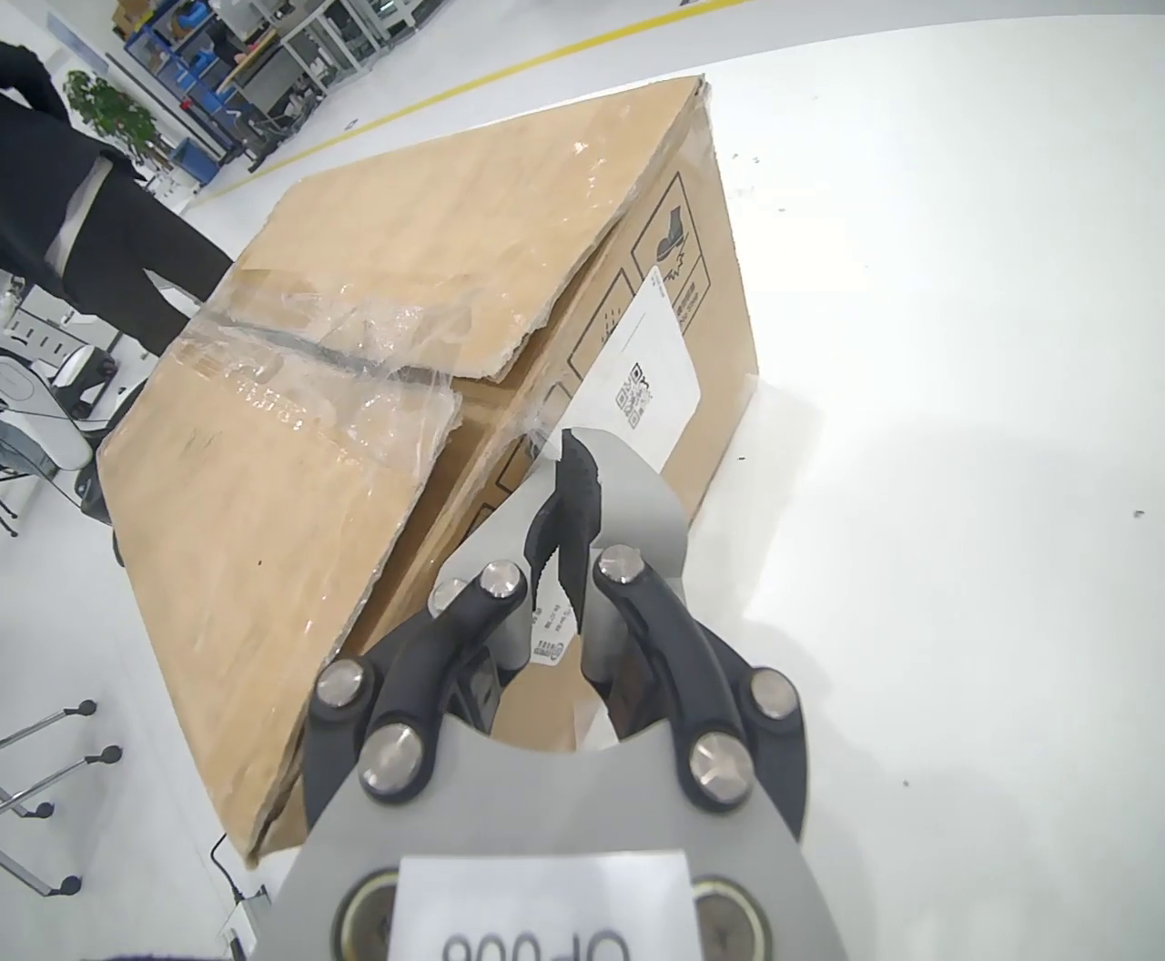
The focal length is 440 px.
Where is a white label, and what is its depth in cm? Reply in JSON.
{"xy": [624, 905], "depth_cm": 4.4}
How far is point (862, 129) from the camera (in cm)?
28.4
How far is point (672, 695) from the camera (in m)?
0.066
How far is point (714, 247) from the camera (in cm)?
16.8
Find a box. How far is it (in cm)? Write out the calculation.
Position in the image: (382, 361)
Opposite edges: (150, 636), (716, 164)
Size in the image = √((716 - 150)² + (636 - 164)²) = 737 px
Physical size ≈ 26.4 cm
Depth = focal length × physical size / size in the image = 440 × 26.4 / 737 = 15.8 cm
